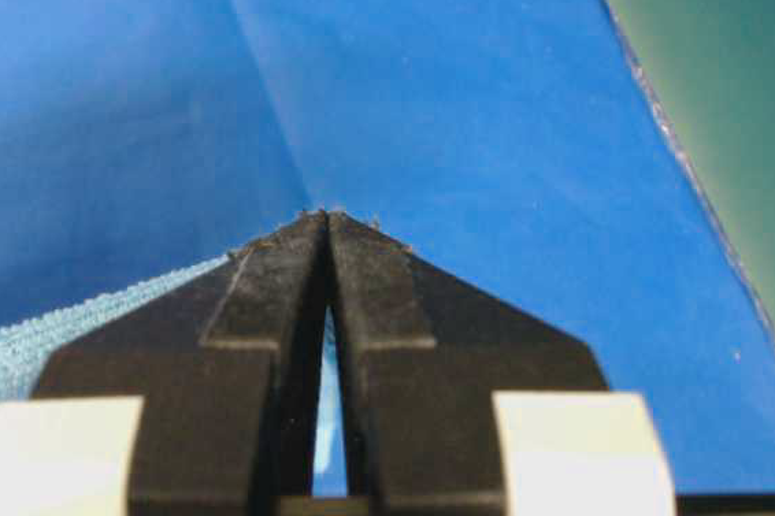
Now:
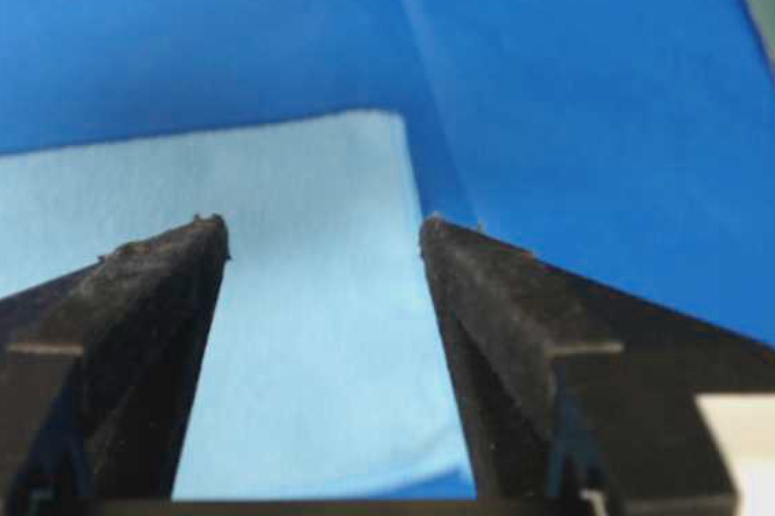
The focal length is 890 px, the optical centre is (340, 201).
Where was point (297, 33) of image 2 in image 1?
[66, 43]
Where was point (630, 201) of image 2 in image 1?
[438, 177]
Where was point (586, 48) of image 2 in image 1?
[381, 19]
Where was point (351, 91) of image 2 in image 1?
[131, 99]
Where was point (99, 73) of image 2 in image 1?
out of view
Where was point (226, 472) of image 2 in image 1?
out of view
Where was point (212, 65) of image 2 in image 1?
out of view
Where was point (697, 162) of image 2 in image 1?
[504, 125]
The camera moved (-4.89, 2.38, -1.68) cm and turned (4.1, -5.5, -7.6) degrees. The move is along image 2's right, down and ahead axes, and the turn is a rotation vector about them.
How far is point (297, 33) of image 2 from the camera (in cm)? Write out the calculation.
Match in image 1: (66, 43)
Lens distortion: small
Without the rotation = (66, 43) rotated by (-4.1, 5.5, 7.6) degrees = (178, 83)
Shift in x = 178 - 297 = -119 px
Pixels from centre = 178 - 340 = -162 px
Depth = (focal length * move right - pixels from centre * move ahead) / shift = (890 * (-4.89) - (-162) * (-1.68)) / (-119) = (-4352.1 - 272.16) / (-119) = -4624.26 / (-119) = 38.9 cm
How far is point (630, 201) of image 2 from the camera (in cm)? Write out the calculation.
Match in image 1: (438, 177)
Lens distortion: small
Without the rotation = (438, 177) rotated by (-4.1, 5.5, 7.6) degrees = (524, 260)
Shift in x = 524 - 630 = -106 px
Pixels from centre = 524 - 340 = 184 px
Depth = (focal length * move right - pixels from centre * move ahead) / shift = (890 * (-4.89) - 184 * (-1.68)) / (-106) = (-4352.1 - (-309.12)) / (-106) = -4042.98 / (-106) = 38.1 cm
